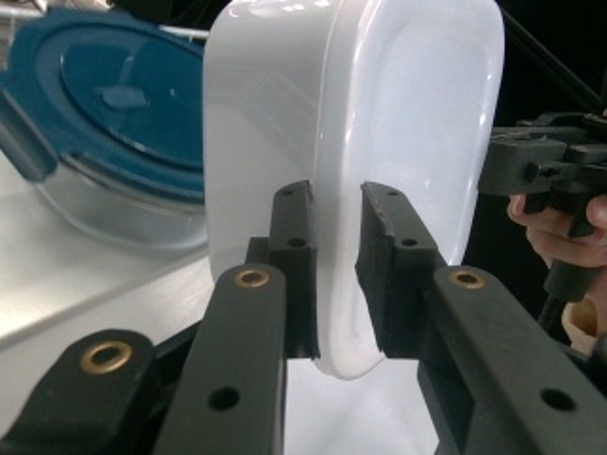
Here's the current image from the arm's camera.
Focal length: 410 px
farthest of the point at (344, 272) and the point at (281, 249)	the point at (344, 272)
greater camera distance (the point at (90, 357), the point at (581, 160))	the point at (581, 160)
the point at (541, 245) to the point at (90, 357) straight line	260 mm
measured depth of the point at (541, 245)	249 mm
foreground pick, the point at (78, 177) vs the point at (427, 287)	the point at (427, 287)
